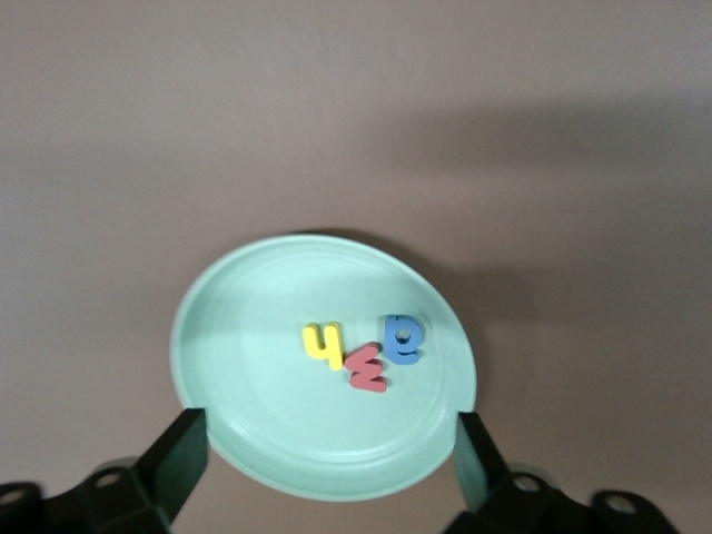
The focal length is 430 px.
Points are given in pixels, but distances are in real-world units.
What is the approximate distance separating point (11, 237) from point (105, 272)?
0.234ft

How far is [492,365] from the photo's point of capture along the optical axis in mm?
289

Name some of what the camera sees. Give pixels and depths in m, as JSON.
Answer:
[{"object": "green plate", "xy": [256, 334], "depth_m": 0.299}]

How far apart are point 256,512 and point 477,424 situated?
304mm

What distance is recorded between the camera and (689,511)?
1.007 ft

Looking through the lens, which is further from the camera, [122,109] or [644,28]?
[122,109]

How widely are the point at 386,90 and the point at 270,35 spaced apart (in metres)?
0.07

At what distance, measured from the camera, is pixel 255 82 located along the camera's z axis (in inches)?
9.73

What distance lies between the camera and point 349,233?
0.27 metres

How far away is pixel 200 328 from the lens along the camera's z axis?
291 millimetres

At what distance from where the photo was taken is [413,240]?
0.27 metres

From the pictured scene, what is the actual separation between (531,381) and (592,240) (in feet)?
0.33

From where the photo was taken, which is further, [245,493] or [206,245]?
[245,493]

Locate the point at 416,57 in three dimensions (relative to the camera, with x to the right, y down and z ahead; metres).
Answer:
(0.031, -0.116, 0.232)

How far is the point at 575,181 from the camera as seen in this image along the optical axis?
242 millimetres

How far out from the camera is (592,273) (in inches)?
10.18

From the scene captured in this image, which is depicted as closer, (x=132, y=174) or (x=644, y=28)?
(x=644, y=28)

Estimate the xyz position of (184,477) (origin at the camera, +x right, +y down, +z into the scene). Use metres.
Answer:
(-0.054, 0.063, 0.131)
